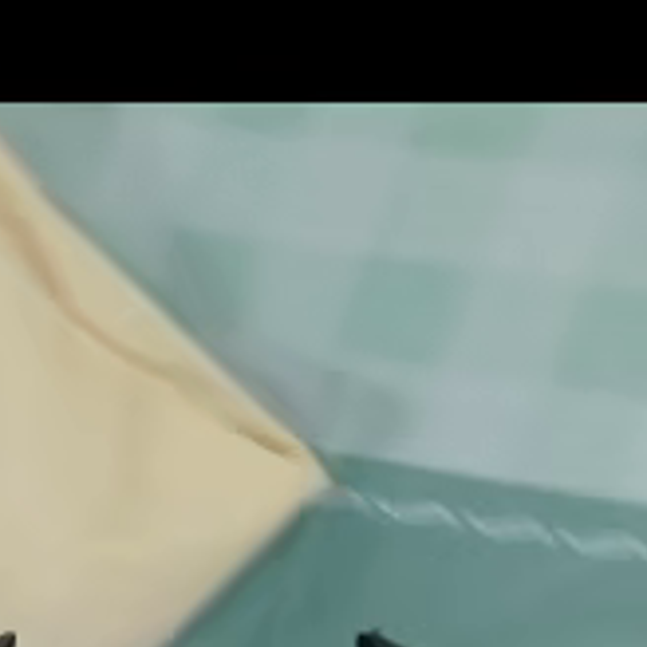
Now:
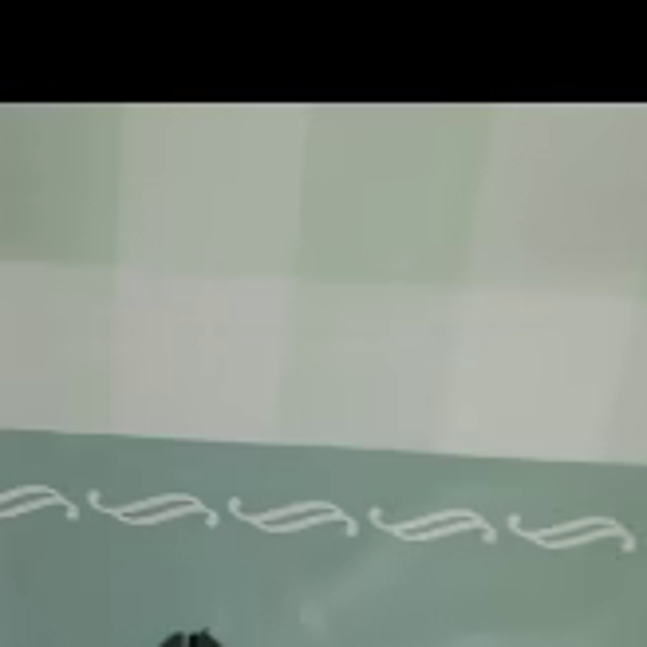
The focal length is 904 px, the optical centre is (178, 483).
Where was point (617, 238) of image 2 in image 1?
out of view
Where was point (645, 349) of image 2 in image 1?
out of view
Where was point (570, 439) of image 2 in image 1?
out of view
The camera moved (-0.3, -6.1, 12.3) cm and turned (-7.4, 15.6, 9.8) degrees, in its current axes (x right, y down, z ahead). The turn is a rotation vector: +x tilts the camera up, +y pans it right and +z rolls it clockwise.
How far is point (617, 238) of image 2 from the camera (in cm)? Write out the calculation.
Same point in image 1: out of view, so can't triangulate
Estimated depth ≈ 21.8 cm
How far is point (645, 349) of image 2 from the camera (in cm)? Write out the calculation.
Same point in image 1: out of view, so can't triangulate
Estimated depth ≈ 22.9 cm
